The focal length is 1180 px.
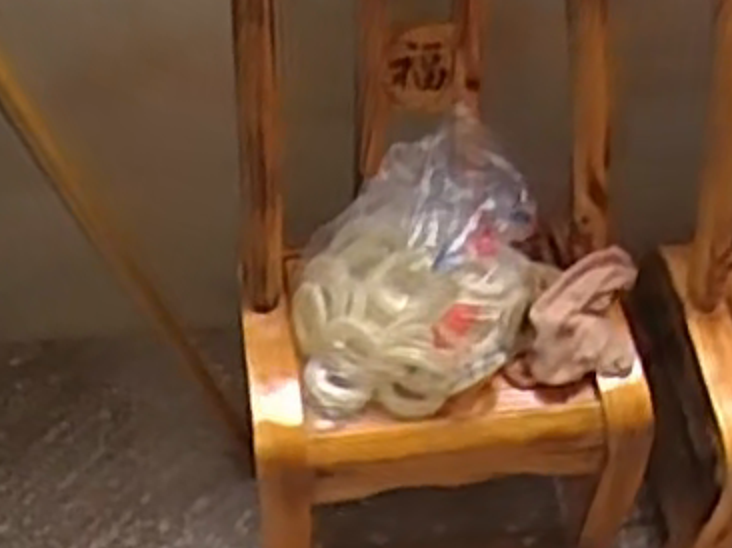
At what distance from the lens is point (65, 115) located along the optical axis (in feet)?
4.294

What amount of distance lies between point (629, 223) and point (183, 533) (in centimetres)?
64.0

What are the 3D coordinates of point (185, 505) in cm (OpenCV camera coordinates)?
(-21.7, 27.8, 145.2)

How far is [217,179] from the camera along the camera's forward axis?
1.402m

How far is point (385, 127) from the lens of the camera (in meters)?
1.185

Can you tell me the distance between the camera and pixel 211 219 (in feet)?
4.719

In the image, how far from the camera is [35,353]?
60.64 inches

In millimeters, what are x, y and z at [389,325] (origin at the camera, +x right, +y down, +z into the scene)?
(23, 48, 1133)

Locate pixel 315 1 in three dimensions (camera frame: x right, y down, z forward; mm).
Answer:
(-48, -261, 1124)

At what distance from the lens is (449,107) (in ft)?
3.825

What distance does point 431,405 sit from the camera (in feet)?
3.748

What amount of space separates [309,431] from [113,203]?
422 millimetres

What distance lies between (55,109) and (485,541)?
0.708 metres

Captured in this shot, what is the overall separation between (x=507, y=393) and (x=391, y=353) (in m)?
0.132

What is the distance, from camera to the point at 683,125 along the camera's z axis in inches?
48.89

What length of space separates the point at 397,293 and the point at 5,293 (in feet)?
1.928

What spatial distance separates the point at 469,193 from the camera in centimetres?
116.1

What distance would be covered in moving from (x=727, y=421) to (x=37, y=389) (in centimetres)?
84.6
